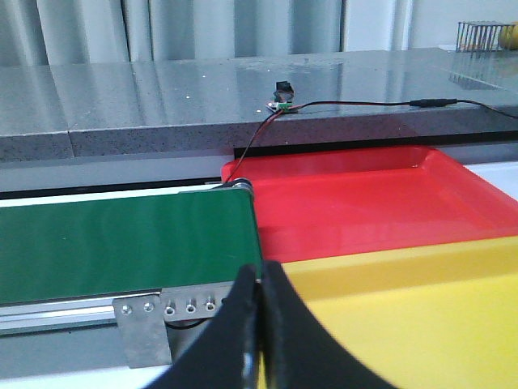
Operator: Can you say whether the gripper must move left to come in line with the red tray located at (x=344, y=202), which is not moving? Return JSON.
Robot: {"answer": false}
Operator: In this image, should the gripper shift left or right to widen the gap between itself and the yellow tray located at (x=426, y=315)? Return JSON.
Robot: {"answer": "left"}
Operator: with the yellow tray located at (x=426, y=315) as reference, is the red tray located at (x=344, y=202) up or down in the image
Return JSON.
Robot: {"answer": "up"}
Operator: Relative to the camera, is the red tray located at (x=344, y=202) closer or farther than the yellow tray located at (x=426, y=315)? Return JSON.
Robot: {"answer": "farther"}
